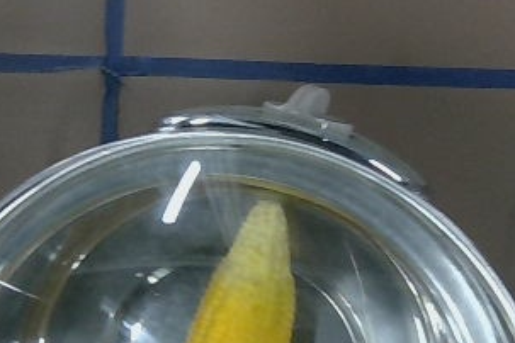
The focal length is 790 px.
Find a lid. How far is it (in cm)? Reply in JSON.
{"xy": [243, 267], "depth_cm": 34.0}
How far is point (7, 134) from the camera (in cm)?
41.5
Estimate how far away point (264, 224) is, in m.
0.345
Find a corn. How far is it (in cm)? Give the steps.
Pixel: (240, 335)
Edge pixels: (208, 289), (293, 313)
Apparent size = √((293 - 208)² + (313 - 289)²) = 88 px
Physical size ≈ 3.9 cm
Depth = focal length · physical size / apparent size = 790 · 3.9 / 88 = 35.0 cm
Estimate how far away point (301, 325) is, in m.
0.389
